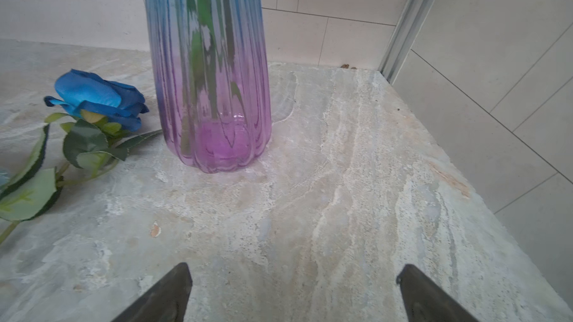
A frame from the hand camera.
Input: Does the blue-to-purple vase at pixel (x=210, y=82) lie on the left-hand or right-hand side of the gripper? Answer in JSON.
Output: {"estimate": "left"}
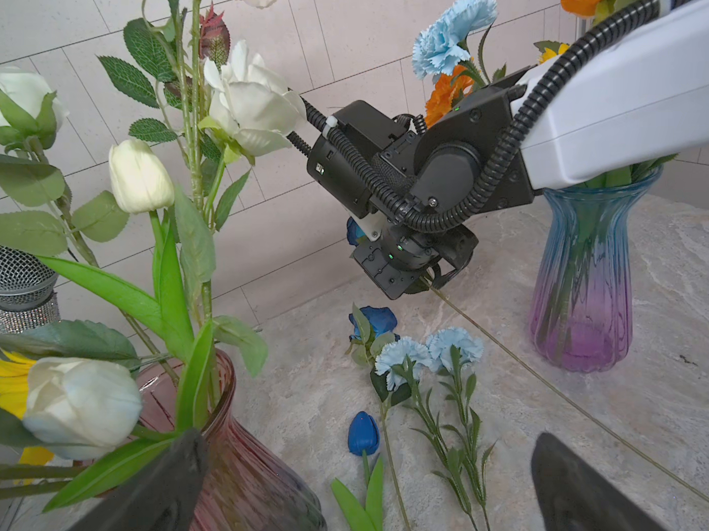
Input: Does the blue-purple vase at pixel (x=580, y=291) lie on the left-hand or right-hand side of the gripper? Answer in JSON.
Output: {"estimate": "right"}
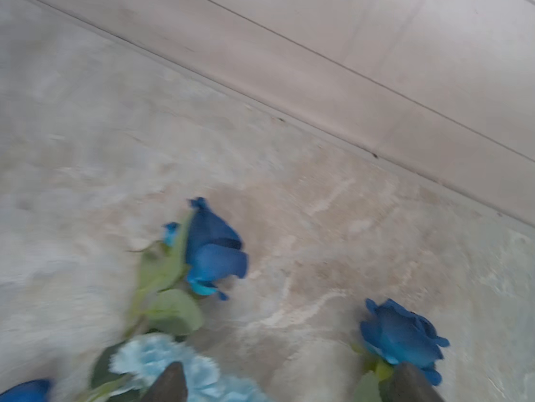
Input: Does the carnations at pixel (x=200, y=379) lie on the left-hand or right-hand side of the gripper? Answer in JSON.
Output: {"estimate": "left"}
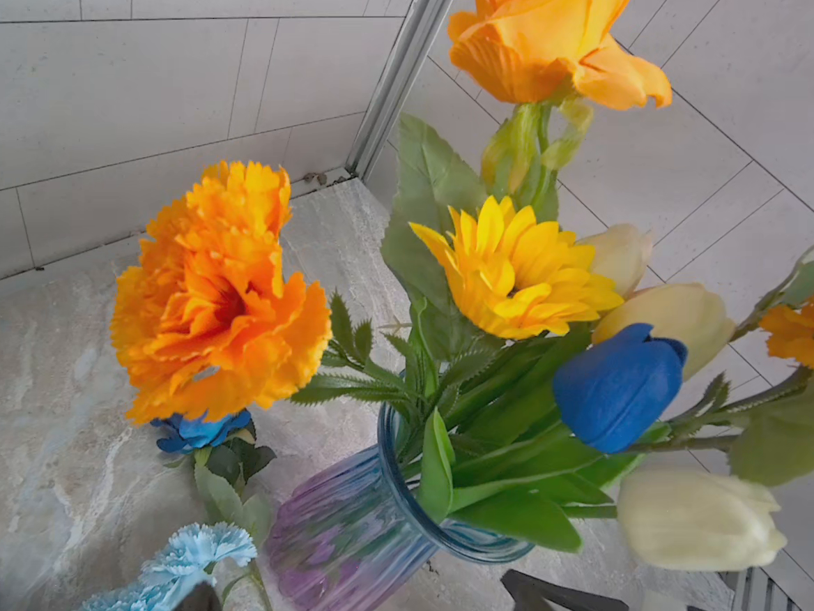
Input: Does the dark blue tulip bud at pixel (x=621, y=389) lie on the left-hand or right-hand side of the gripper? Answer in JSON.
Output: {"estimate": "right"}
